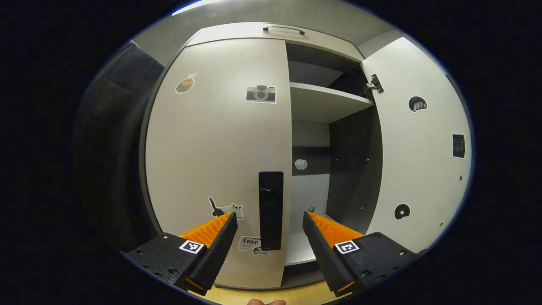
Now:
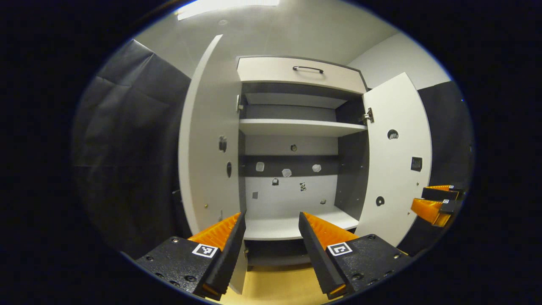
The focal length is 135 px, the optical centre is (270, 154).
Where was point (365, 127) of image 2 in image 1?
[370, 101]
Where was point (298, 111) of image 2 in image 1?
hidden
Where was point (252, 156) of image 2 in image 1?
hidden
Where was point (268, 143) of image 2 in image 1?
hidden
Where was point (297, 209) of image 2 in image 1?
hidden
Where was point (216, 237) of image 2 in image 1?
on the gripper
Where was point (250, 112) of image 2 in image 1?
hidden
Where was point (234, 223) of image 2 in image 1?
on the gripper
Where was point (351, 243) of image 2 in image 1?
on the gripper
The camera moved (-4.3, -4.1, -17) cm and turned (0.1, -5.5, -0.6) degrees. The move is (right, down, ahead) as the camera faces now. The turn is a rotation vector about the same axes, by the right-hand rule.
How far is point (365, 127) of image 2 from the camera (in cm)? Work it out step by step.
Match in image 1: (370, 101)
Lens distortion: too large to triangulate
Depth ≈ 41.2 cm
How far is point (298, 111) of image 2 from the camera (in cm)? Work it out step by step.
Match in image 1: hidden, so can't triangulate
Depth ≈ 64.3 cm
